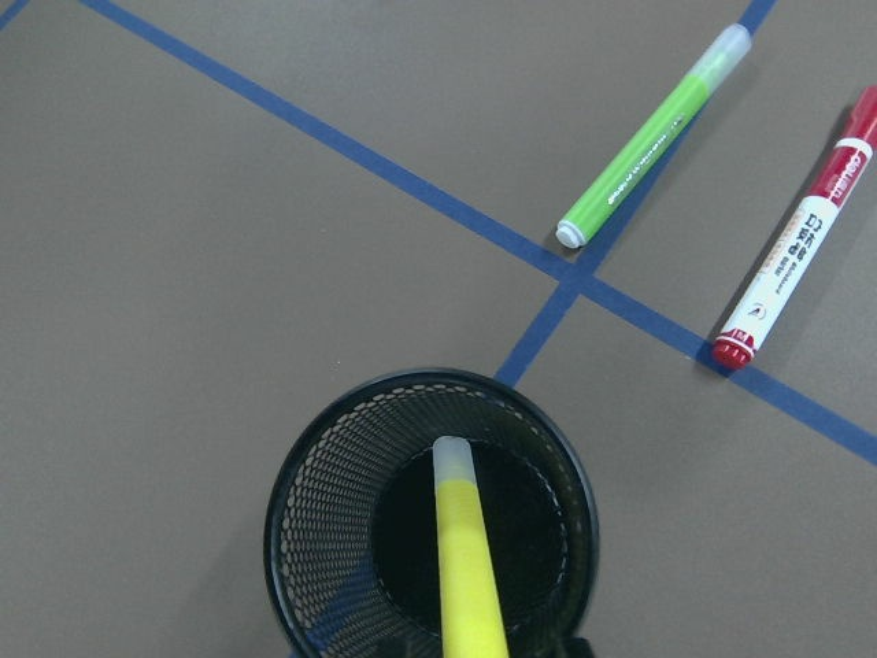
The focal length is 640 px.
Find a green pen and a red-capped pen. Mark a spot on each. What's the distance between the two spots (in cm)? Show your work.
Green pen: at (657, 139), depth: about 28.6 cm
Red-capped pen: at (794, 239), depth: about 26.0 cm
Difference across the image: about 6.8 cm
Depth difference = 28.6 - 26.0 = 2.6 cm
Total distance = sqrt(difference across the image^2 + depth difference^2) = sqrt(6.8^2 + 2.6^2) = 7.3 cm
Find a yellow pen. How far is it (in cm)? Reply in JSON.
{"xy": [466, 561], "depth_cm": 17.8}
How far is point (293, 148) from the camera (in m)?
0.332
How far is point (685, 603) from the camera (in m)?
0.237
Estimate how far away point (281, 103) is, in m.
0.342
